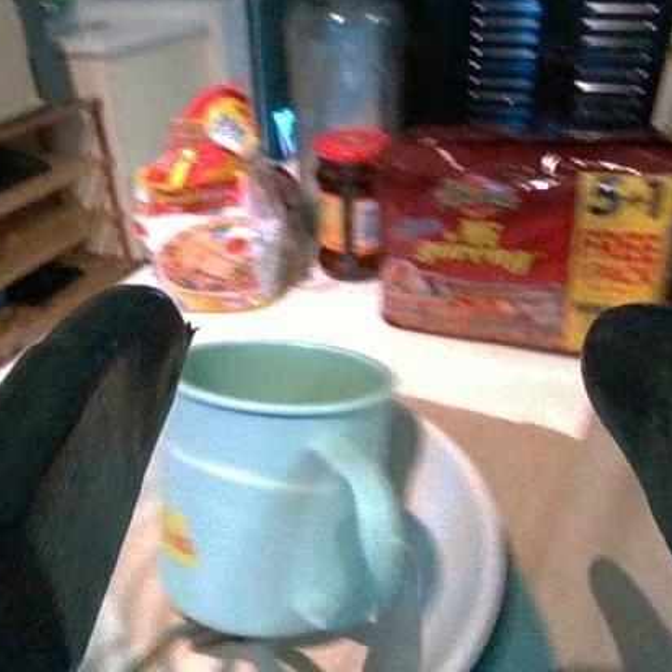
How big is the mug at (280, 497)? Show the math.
Real size ≈ 10.0 cm
Edges: (280, 341), (280, 635)
Size in the image = 635 − 341 = 294 px
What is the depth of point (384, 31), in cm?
49.4
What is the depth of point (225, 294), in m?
0.466
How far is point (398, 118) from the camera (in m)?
0.533
